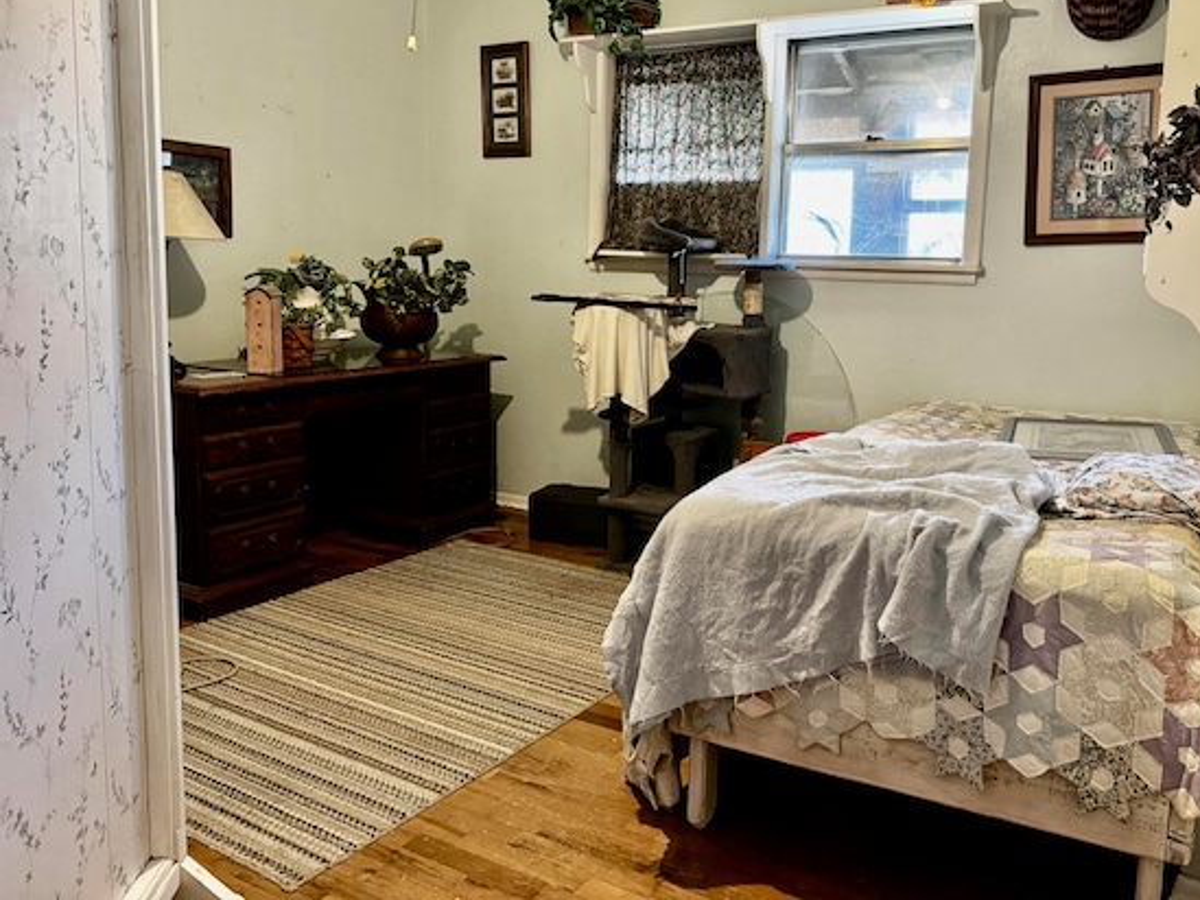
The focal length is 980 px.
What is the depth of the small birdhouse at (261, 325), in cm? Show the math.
Edges: (261, 286), (265, 375)
True span ≈ 30.6 cm
Apparent span = √((265 - 261)² + (375 - 286)²) = 89 px
Depth = focal length × true span / apparent span = 980 × 30.6 / 89 = 336.9 cm
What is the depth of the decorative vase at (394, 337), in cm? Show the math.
Edges: (359, 324), (438, 324)
True span ≈ 31.4 cm
Apparent span = 438 - 359 = 79 px
Depth = focal length × true span / apparent span = 980 × 31.4 / 79 = 389.5 cm
